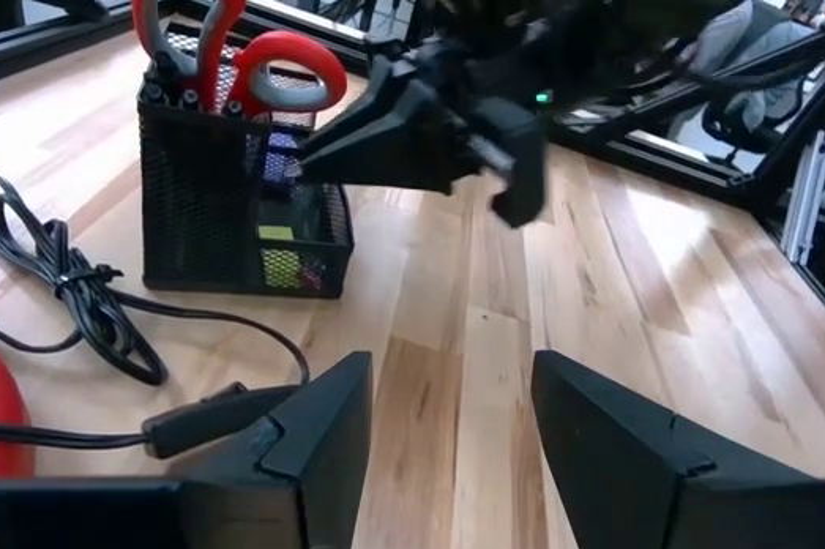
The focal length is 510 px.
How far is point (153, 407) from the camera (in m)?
0.214
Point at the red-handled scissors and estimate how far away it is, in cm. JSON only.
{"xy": [278, 46], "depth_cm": 17.8}
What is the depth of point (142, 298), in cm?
25.6
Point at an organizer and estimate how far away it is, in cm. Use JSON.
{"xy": [246, 229], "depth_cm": 25.1}
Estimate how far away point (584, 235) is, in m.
0.450
